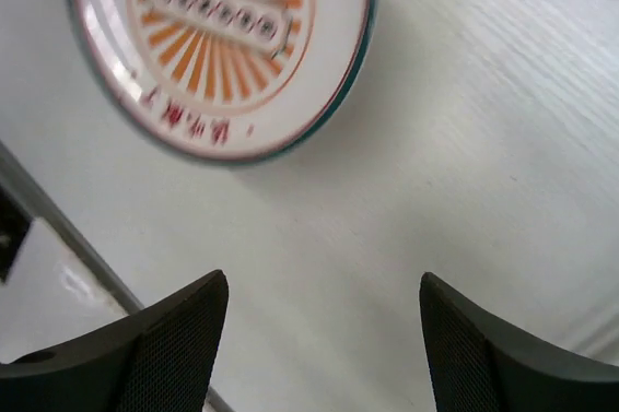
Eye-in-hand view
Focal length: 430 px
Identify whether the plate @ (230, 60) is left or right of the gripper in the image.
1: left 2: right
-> 1: left
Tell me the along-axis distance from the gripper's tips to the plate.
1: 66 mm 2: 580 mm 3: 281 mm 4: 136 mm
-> 4: 136 mm
